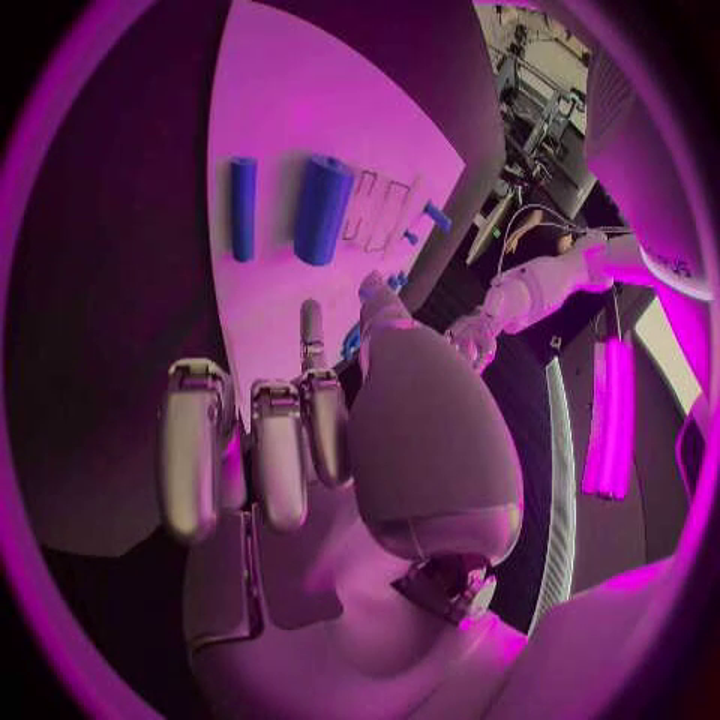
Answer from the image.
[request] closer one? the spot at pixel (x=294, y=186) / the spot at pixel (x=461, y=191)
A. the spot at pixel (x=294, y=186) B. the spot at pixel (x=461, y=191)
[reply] A
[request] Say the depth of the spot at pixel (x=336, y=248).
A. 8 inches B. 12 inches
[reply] A
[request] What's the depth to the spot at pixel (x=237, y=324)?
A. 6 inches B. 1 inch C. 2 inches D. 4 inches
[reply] A
